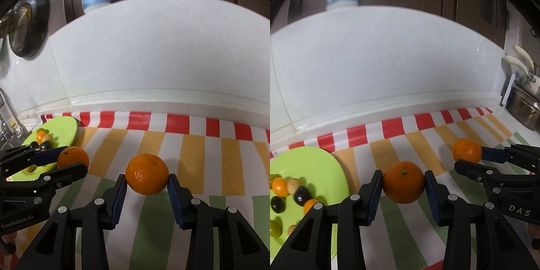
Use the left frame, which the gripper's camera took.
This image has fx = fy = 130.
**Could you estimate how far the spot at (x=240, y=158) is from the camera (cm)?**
14.8 cm.

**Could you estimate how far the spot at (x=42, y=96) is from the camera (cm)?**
32.7 cm.

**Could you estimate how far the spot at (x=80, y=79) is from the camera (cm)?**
25.6 cm.

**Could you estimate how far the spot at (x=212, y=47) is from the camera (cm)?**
14.1 cm.

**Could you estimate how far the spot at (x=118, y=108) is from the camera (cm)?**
26.5 cm.

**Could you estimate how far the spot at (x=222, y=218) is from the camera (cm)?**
5.3 cm.

